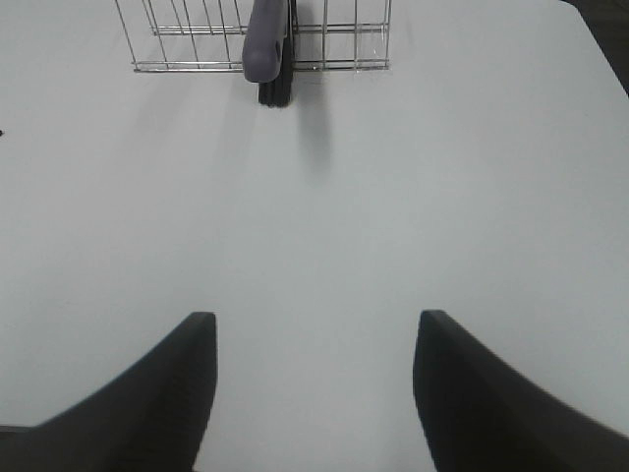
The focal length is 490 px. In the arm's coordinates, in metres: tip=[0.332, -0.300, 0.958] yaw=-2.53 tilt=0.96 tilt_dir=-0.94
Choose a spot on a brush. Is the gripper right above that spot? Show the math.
Brush: pixel (262, 43)
Going straight down, the gripper lands: below the picture
Gap right in the picture ≈ -0.034 m
Gap up in the picture ≈ 0.256 m
Picture right, in the arm's axes = (cos(yaw), sin(yaw)) = (cos(-2.53), sin(-2.53)) = (-0.819, -0.574)
Picture up, in the arm's axes = (-sin(yaw), cos(yaw)) = (0.574, -0.819)
Move = gap right · picture right + gap up · picture up = -0.034 · (-0.819, -0.574) + 0.256 · (0.574, -0.819) = (0.175, -0.190) m
Goal = tip + move = (0.332, -0.300) + (0.175, -0.190) = (0.507, -0.490) m
Length of the move = √(0.175² + (-0.190)²) = 0.258 m
Lined up (within 0.02 m)? 0.258 ≥ 0.02, so no
